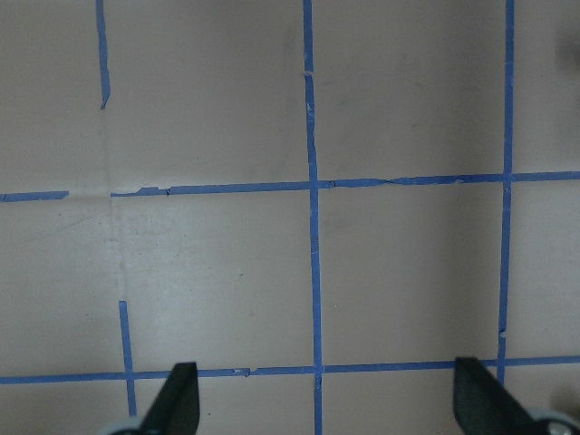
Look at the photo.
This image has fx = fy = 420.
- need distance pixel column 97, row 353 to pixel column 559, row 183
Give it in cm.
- 62 centimetres
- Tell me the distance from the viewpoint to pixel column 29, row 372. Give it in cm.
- That's 55 centimetres.
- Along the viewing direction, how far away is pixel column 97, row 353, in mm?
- Pixel column 97, row 353 sits about 548 millimetres away.
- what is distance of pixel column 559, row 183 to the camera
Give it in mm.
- About 518 millimetres.
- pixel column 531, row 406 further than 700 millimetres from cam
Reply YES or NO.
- NO
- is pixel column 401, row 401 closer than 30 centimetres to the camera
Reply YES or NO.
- NO
